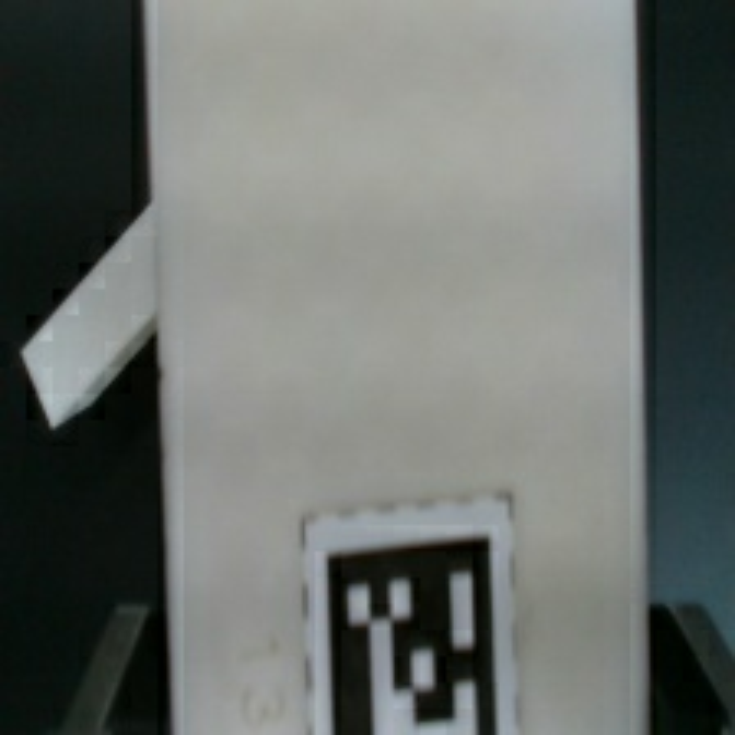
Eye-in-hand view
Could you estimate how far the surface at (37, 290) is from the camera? 22.5 centimeters
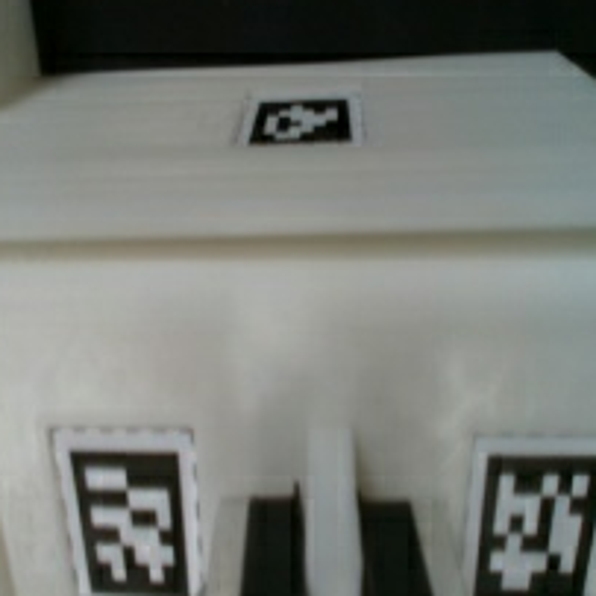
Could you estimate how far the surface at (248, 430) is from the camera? 7.0 centimeters
